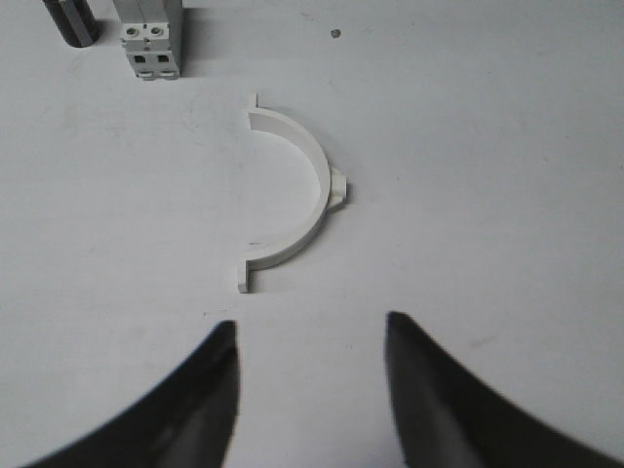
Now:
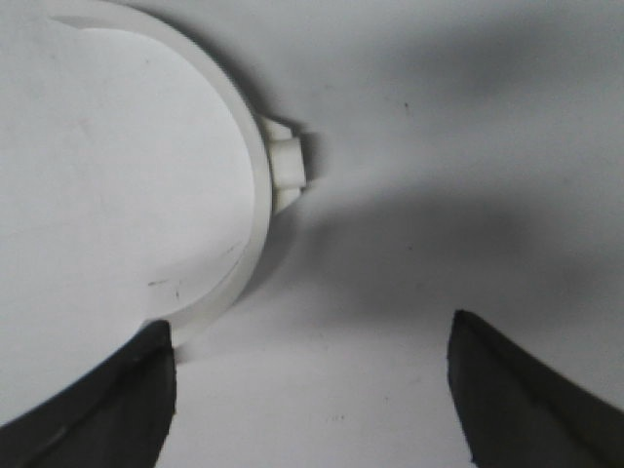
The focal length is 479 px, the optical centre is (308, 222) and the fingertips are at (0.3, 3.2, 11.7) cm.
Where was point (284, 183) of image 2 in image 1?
[335, 191]
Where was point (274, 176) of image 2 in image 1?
[331, 187]
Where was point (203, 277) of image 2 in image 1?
[280, 243]
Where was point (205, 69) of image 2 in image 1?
[307, 147]
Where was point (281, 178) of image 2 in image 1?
[334, 189]
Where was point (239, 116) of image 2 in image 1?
[320, 165]
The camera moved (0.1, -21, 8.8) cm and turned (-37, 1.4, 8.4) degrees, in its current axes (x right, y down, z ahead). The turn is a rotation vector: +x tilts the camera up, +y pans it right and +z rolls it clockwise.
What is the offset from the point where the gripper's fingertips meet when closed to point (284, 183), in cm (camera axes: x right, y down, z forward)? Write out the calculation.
Match in image 1: (335, 191)
Lens distortion: small
With the camera's turn undone = (335, 191) rotated by (37, -1.4, -8.4) degrees = (295, -193)
Disparity in y = -193 - 183 = -376 px
Pixels from centre = -193 - 222 = -415 px
Depth = (focal length * move down - pixels from centre * move ahead) / disparity = (479 * (-21) - (-415) * 8.8) / (-376) = (-10059 - (-3652)) / (-376) = -6407 / (-376) = 17.0 cm
Right of the camera = (x - centre x) * depth / focal length = (284 - 308) * 17.0 / 479 = -0.9 cm
Down from the camera = (y - centre y) * depth / focal length = (183 - 222) * 17.0 / 479 = -1.4 cm
From the fingertips = (right, down, depth) - fingertips = (-0.9, -1.4, 17.0) - (0.3, 3.2, 11.7) = (-1.2, -4.6, 5.3) cm
Between the fingers? no
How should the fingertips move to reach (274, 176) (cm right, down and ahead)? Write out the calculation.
Match in image 1: (331, 187)
Lens distortion: small
With the camera's turn undone = (331, 187) rotated by (37, -1.4, -8.4) degrees = (289, -199)
Disparity in y = -199 - 176 = -375 px
Pixels from centre = -199 - 222 = -421 px
Depth = (focal length * move down - pixels from centre * move ahead) / disparity = (479 * (-21) - (-421) * 8.8) / (-375) = (-10059 - (-3704.8)) / (-375) = -6354.2 / (-375) = 16.9 cm
Right of the camera = (x - centre x) * depth / focal length = (274 - 308) * 16.9 / 479 = -1.2 cm
Down from the camera = (y - centre y) * depth / focal length = (176 - 222) * 16.9 / 479 = -1.6 cm
From the fingertips = (right, down, depth) - fingertips = (-1.2, -1.6, 16.9) - (0.3, 3.2, 11.7) = (-1.5, -4.8, 5.2) cm
Between the fingers? no
